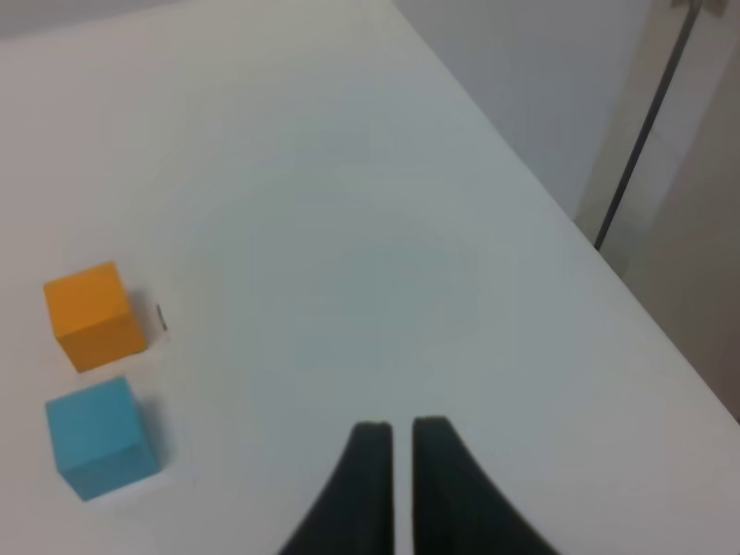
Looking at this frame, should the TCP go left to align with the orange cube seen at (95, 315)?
Yes.

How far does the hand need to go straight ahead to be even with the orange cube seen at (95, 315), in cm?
25.0

